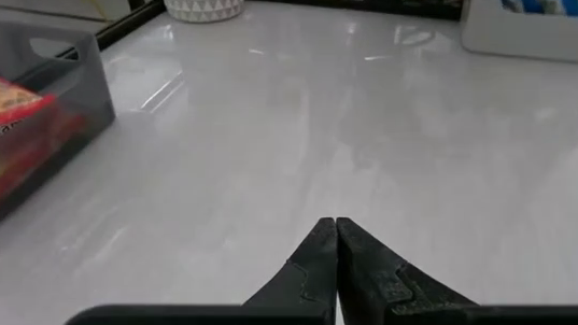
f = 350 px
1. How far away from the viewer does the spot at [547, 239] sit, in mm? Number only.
242
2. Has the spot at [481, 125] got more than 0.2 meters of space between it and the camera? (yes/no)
Yes
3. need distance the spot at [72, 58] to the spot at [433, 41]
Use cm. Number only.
45.8
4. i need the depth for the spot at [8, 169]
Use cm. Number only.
27.0
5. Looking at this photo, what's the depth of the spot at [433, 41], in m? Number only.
0.508
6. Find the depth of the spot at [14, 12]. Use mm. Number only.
3131
